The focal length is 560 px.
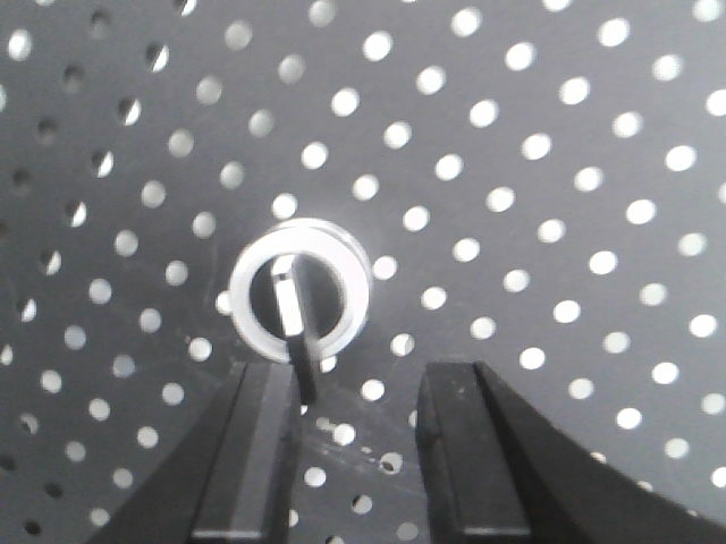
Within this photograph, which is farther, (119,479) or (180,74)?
(119,479)

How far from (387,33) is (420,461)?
104mm

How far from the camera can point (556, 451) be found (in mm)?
80

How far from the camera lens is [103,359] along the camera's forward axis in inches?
6.81

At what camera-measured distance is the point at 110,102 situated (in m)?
0.152

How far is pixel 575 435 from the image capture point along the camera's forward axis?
17.0cm

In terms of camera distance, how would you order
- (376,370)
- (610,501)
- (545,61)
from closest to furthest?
(610,501), (545,61), (376,370)

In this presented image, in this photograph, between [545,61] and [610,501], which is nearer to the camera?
[610,501]

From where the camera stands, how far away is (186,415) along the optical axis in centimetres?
17.4

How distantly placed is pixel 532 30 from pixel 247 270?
0.313 ft

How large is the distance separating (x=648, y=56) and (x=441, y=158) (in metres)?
0.057

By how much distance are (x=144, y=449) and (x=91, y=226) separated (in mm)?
71

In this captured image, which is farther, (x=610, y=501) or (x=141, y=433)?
(x=141, y=433)

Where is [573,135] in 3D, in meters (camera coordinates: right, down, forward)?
(0.056, -0.032, 0.150)

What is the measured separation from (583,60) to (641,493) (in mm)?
110

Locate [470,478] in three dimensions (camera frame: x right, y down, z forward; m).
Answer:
(0.015, 0.032, 0.082)

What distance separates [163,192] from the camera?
159 mm

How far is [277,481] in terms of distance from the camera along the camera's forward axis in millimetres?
82

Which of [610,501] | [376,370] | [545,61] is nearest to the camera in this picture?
[610,501]

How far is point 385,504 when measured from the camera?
0.179m

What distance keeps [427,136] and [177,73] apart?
70mm

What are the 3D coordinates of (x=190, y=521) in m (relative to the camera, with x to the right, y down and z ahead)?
(-0.021, 0.033, 0.070)

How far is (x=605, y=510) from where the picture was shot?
0.217 ft
